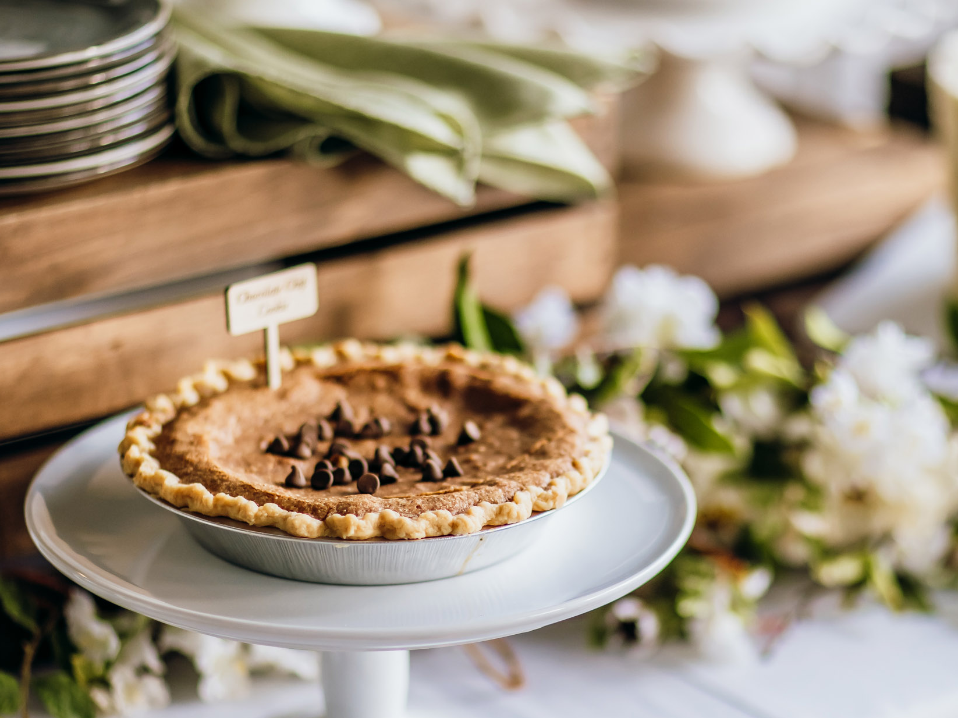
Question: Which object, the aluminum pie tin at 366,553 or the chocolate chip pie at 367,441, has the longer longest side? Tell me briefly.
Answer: The chocolate chip pie is bigger in reality.

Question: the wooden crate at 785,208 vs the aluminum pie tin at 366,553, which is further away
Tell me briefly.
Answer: Probably the wooden crate.

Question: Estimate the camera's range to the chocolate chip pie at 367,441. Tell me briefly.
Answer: Somewhere near 105cm.

